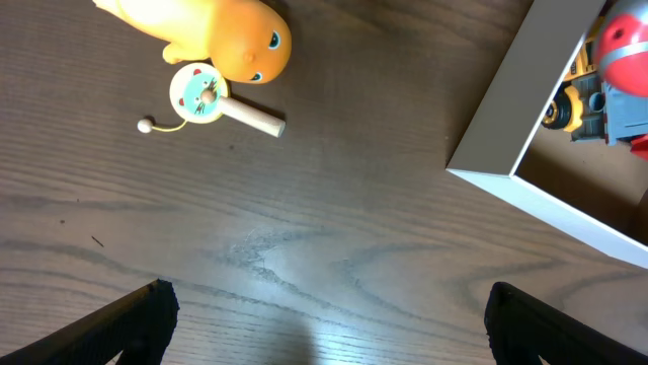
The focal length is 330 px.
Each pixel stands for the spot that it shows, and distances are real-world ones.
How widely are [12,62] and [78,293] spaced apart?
209 mm

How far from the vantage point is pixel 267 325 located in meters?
0.307

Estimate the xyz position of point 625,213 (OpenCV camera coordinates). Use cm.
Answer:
(28.3, 2.9, 30.8)

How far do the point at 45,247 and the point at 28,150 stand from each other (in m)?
0.088

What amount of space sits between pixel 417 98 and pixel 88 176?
301mm

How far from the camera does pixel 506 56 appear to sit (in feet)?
0.952

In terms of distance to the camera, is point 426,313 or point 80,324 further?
point 426,313

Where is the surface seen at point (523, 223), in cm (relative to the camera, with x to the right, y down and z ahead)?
(18.5, 3.8, 30.7)

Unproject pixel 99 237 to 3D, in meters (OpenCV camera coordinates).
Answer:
(-0.205, 0.049, 0.294)

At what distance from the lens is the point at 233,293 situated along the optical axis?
0.304 metres

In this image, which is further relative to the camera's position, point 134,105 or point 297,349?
point 297,349

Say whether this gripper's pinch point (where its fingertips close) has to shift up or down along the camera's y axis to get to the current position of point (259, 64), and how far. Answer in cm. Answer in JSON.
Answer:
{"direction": "up", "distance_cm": 11.7}

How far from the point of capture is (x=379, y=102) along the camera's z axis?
0.960 ft

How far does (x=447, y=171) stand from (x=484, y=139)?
52 mm

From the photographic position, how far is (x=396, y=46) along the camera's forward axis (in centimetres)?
28.8

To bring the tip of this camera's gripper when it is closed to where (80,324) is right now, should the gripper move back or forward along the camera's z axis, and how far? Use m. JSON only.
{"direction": "back", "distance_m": 0.026}

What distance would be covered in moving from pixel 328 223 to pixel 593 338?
0.245 m

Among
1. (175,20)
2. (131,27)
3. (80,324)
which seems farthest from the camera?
(131,27)

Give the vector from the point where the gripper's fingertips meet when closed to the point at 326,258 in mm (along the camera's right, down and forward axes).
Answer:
(1, 35, 208)

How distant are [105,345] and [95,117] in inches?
11.00

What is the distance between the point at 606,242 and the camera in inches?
9.99

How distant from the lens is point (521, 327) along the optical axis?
76 millimetres

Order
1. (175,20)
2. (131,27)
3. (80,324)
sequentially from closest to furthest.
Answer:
(80,324) < (175,20) < (131,27)

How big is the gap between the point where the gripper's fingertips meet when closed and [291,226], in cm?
20.7

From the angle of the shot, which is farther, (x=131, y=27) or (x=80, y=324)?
(x=131, y=27)

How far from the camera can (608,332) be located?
12.61 inches

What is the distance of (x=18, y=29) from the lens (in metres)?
0.276
